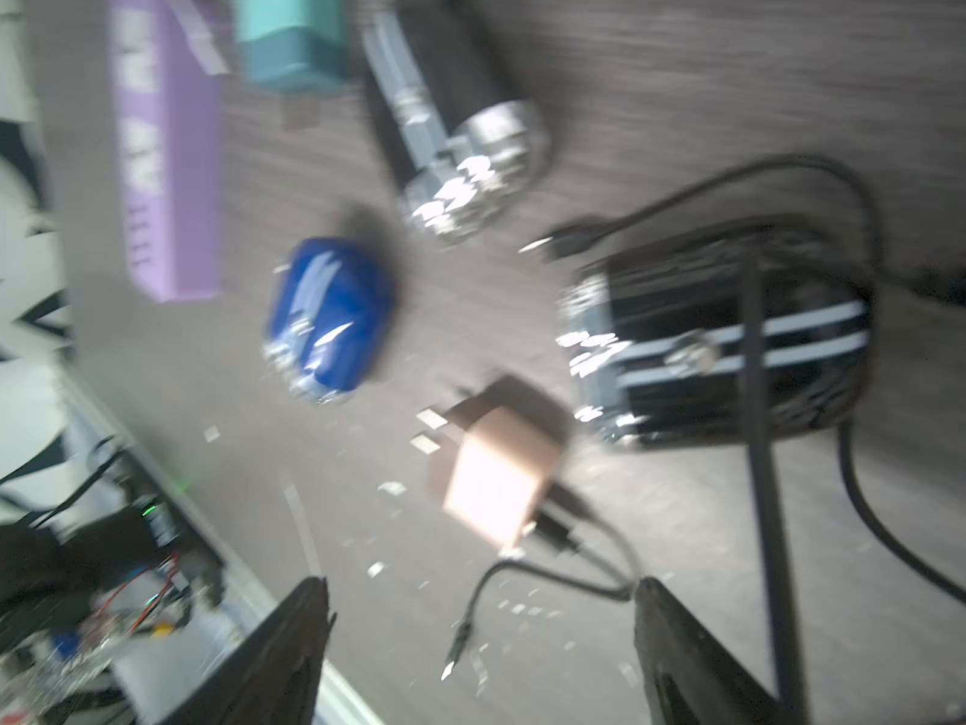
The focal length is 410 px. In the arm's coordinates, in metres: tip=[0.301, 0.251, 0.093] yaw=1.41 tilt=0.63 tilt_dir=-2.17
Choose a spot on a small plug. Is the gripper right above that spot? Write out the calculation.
Small plug: at (465, 627)
Spot straight below the gripper: (604, 467)
Error right in the picture ≈ -0.068 m
Error up in the picture ≈ -0.103 m
Picture right, in the arm's axes = (cos(yaw), sin(yaw)) = (cos(1.41), sin(1.41)) = (0.160, 0.987)
Picture up, in the arm's axes = (-sin(yaw), cos(yaw)) = (-0.987, 0.160)
Move = error right · picture right + error up · picture up = -0.068 · (0.160, 0.987) + (-0.103) · (-0.987, 0.160) = (0.091, -0.084) m
Target = tip + move = (0.301, 0.251) + (0.091, -0.084) = (0.392, 0.167) m
Distance to move = √(0.091² + (-0.084)²) = 0.124 m
Lined up (within 0.02 m)? 0.124 ≥ 0.02, so no
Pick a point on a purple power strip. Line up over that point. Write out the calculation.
Purple power strip: at (165, 91)
Spot straight below the gripper: (604, 467)
Error right in the picture ≈ -0.230 m
Error up in the picture ≈ 0.155 m
Picture right, in the arm's axes = (cos(yaw), sin(yaw)) = (cos(1.41), sin(1.41)) = (0.160, 0.987)
Picture up, in the arm's axes = (-sin(yaw), cos(yaw)) = (-0.987, 0.160)
Move = error right · picture right + error up · picture up = -0.230 · (0.160, 0.987) + 0.155 · (-0.987, 0.160) = (-0.190, -0.202) m
Target = tip + move = (0.301, 0.251) + (-0.190, -0.202) = (0.111, 0.049) m
Distance to move = √((-0.190)² + (-0.202)²) = 0.277 m
Lined up to begin with (within 0.02 m)? 0.277 ≥ 0.02, so no
